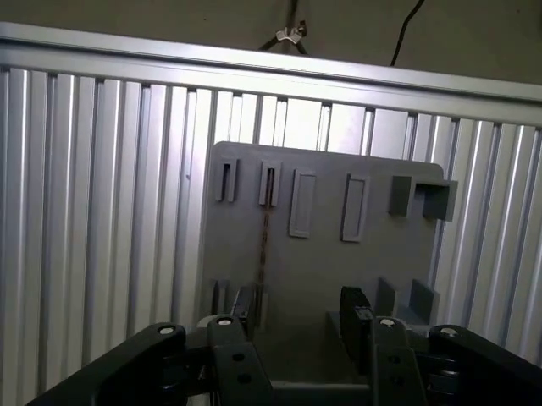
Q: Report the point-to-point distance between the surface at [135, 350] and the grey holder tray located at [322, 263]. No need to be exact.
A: It comes to 23 cm.
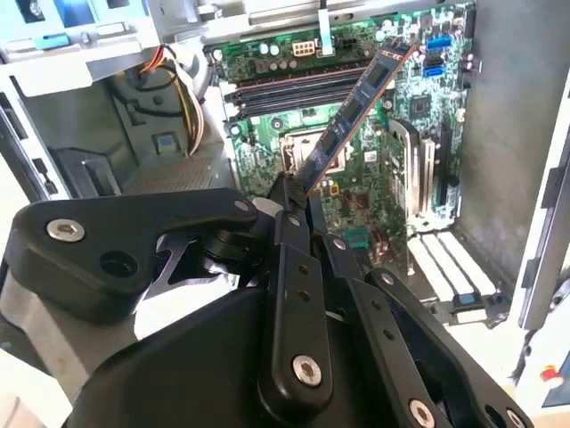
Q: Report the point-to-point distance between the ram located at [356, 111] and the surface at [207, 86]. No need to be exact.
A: It comes to 24 cm.
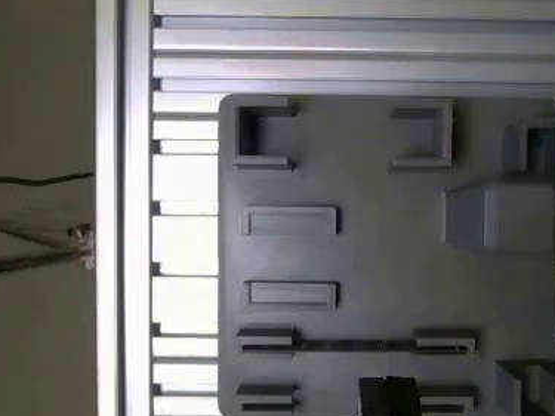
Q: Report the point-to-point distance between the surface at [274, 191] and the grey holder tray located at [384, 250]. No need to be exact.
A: It comes to 8 cm.
